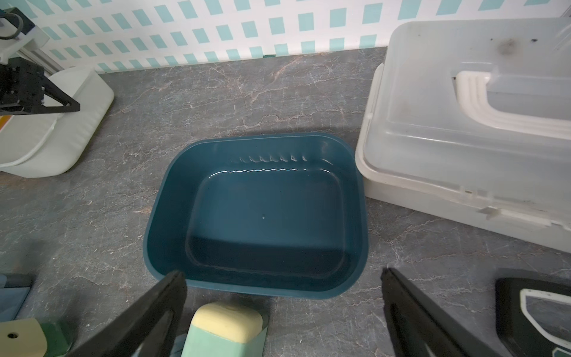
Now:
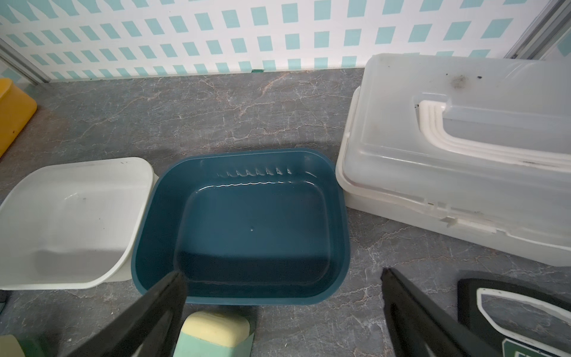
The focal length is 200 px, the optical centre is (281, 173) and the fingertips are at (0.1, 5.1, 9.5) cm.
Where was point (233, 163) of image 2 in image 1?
[246, 148]
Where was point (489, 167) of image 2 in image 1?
[549, 146]
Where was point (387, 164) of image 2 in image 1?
[418, 146]
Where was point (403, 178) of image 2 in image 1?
[436, 162]
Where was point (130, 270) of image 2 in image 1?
[142, 258]
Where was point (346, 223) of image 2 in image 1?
[365, 214]
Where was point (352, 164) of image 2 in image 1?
[375, 147]
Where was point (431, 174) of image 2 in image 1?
[472, 156]
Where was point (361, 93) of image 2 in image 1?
[386, 67]
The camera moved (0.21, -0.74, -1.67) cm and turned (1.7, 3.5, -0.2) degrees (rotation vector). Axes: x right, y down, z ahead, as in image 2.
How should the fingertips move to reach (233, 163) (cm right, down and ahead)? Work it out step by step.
Same point in image 1: (246, 148)
Lens distortion: small
With the camera's turn undone = (246, 148) rotated by (-1.7, -3.5, 0.2) degrees = (233, 154)
Parallax in y = 154 - 163 = -9 px, too small to triangulate
Depth by eye ≈ 28.6 cm
Right of the camera = (x - centre x) · depth / focal length = (233 - 281) · 28.6 / 200 = -6.9 cm
Down from the camera = (y - centre y) · depth / focal length = (163 - 173) · 28.6 / 200 = -1.4 cm
From the fingertips = (right, down, depth) - fingertips = (-6.9, -1.4, 28.6) - (0.1, 5.1, 9.5) = (-7.0, -6.5, 19.1) cm
Between the fingers? no
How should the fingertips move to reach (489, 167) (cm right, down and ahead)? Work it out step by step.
Same point in image 1: (549, 146)
Lens distortion: small
With the camera's turn undone = (549, 146) rotated by (-1.7, -3.5, 0.2) degrees = (517, 155)
Parallax in x = 517 - 489 = 28 px
Pixels from centre = 517 - 281 = 236 px
Depth = (focal length · move right - pixels from centre · move ahead) / parallax = (200 · 0.21 - 236 · (-1.67)) / 28 = (42 - (-394.12)) / 28 = 436.12 / 28 = 15.6 cm
Right of the camera = (x - centre x) · depth / focal length = (489 - 281) · 15.6 / 200 = 16.2 cm
Down from the camera = (y - centre y) · depth / focal length = (167 - 173) · 15.6 / 200 = -0.5 cm
From the fingertips = (right, down, depth) - fingertips = (16.2, -0.5, 15.6) - (0.1, 5.1, 9.5) = (16.1, -5.6, 6.1) cm
Between the fingers? no
